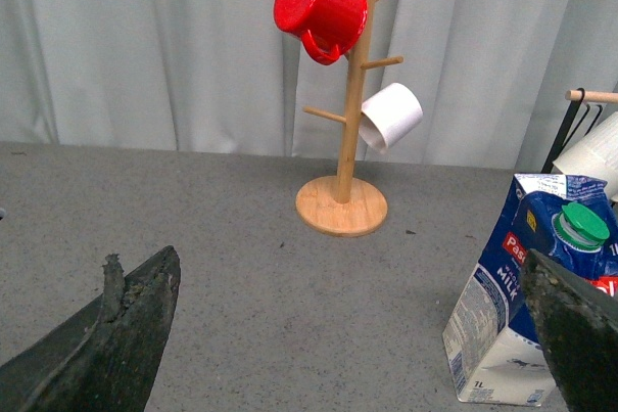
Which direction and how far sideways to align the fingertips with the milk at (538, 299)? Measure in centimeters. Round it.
4 cm right.

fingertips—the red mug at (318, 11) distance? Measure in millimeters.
Around 325 mm to the red mug at (318, 11).

